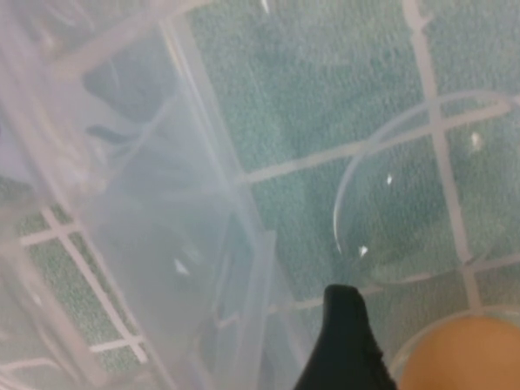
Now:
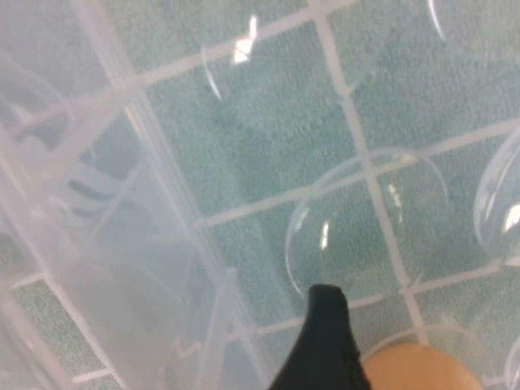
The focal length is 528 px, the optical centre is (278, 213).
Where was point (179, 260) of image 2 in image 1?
[209, 222]
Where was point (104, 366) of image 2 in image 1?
[121, 337]
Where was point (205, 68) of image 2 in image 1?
out of view
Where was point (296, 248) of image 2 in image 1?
[343, 213]
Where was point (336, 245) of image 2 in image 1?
[389, 212]
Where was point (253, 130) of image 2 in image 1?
[303, 70]
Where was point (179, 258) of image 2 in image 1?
[210, 219]
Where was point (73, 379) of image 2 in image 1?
[89, 348]
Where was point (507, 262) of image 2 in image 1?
out of view
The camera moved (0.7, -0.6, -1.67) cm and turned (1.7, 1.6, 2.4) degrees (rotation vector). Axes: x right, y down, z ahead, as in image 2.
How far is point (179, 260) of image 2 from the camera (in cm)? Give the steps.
Same point in image 1: (209, 222)
Lens distortion: small
Without the rotation = (209, 222) rotated by (-1.7, -1.6, -2.4) degrees = (195, 241)
Shift in y = 241 − 260 = -19 px
Pixels from centre = 241 − 213 = 28 px
Depth = (focal length × move down − pixels from centre × move ahead) ÷ shift = (528 × (-0.6) − 28 × (-1.67)) ÷ (-19) = (-316.8 − (-46.76)) ÷ (-19) = -270.04 ÷ (-19) = 14.2 cm
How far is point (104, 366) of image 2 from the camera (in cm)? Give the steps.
Same point in image 1: (121, 337)
Lens distortion: small
Without the rotation = (121, 337) rotated by (-1.7, -1.6, -2.4) degrees = (109, 362)
Shift in x = 109 − 104 = 5 px, too small to triangulate
Depth ≈ 16.7 cm
